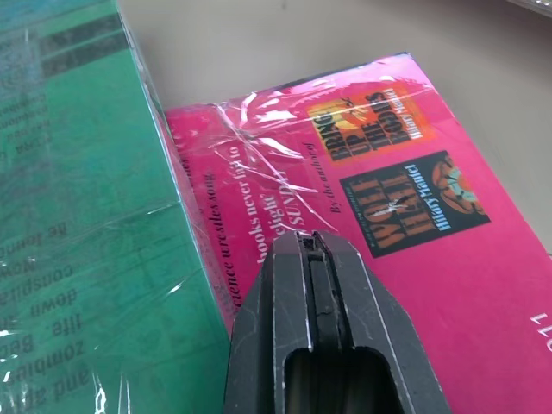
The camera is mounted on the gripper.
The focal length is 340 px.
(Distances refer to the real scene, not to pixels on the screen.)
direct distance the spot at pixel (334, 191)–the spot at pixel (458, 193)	4cm.
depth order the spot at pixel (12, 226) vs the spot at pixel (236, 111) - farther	The spot at pixel (236, 111).
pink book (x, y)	(362, 224)
